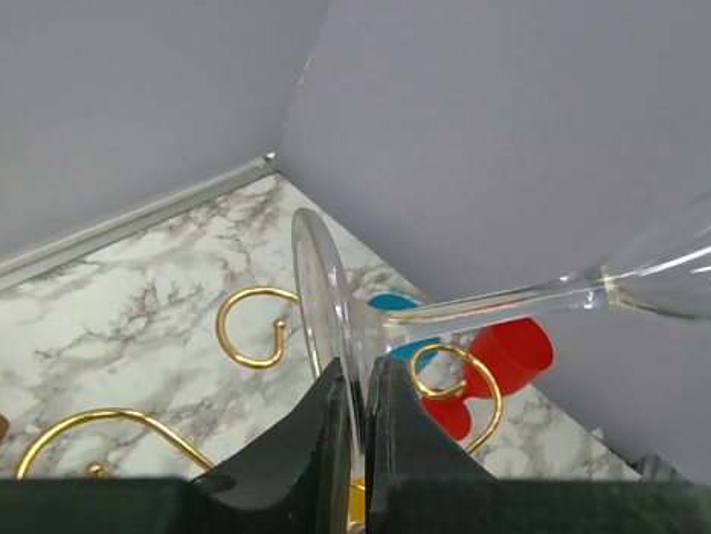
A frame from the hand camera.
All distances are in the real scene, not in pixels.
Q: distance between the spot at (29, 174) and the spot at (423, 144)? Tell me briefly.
Around 48.4 centimetres, point to point.
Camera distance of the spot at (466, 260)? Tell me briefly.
Maybe 88.3 centimetres.
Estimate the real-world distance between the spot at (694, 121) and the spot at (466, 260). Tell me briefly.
I'd say 35.2 centimetres.
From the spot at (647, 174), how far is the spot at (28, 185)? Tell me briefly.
I'd say 68.2 centimetres.
